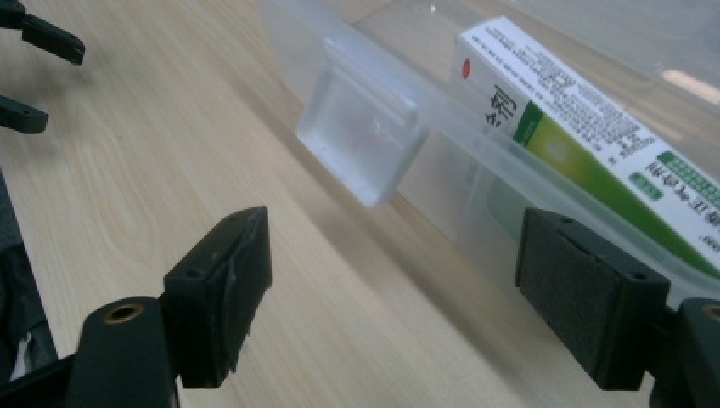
### Depth of the carton at (586, 135) from the viewer? If something is missing from the image, reply "null".
~14 cm

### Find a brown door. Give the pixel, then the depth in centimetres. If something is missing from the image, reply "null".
null

### Depth order question: does the surface at (150, 238) come after the surface at (603, 111) going away from the camera? Write 1 for yes and 0 for no.
1

### What's the distance to the surface at (486, 170) from the camera position?
~16 cm

